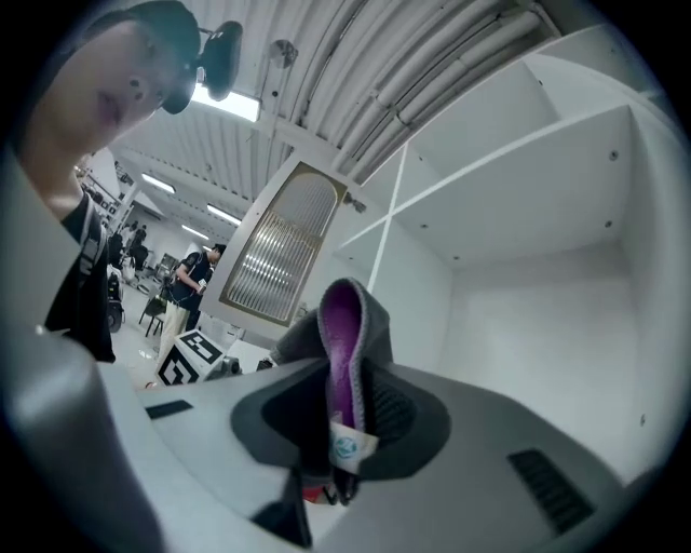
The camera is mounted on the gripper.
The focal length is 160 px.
**Estimate the camera's range to the cloth located at <343, 324>. Report lengths in centimeters. Return JSON.**
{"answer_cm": 10.1}

**Between the surface at <263, 280> and the surface at <492, 256>, which is nearer the lens? Return JSON.**
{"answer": "surface at <492, 256>"}

**For this image, determine the depth of the surface at <479, 271>. Report lengths in centimeters. Return JSON.**
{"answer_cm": 32.2}

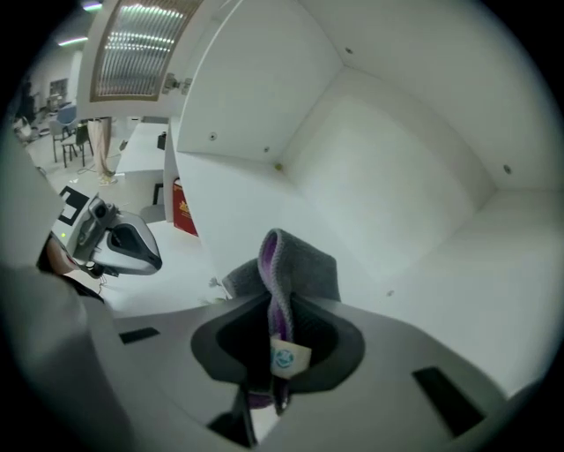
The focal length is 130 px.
**Estimate the camera's range to the surface at <184, 259>. Report lengths in centimeters. Return JSON.**
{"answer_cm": 51.8}

**Between the surface at <402, 177> and the surface at <174, 246>, which is nearer the lens? Return JSON.**
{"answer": "surface at <402, 177>"}

**For this image, determine the depth of the surface at <233, 196>. Report lengths in centimeters. Return JSON.**
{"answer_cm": 18.4}

